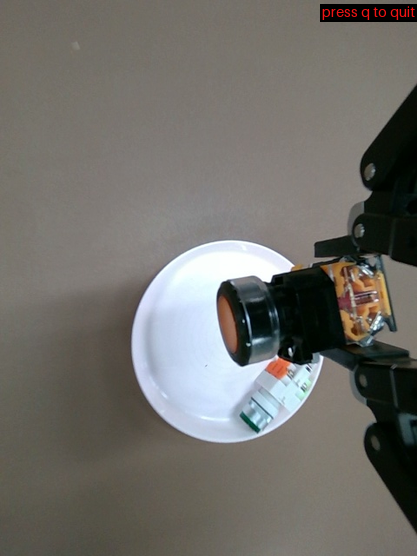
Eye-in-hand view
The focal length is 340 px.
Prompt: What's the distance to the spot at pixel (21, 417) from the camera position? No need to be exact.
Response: 28 cm

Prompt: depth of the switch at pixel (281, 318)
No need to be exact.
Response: 13 cm

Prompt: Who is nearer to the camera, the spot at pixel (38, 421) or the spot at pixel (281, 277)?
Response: The spot at pixel (281, 277)

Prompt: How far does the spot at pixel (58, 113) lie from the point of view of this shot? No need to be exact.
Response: 30 cm

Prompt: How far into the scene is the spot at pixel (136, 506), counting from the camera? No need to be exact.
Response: 30 cm

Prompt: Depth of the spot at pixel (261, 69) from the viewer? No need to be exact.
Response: 35 cm

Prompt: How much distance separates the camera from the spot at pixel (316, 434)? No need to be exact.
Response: 34 cm

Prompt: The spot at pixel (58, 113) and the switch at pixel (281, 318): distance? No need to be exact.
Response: 29 cm

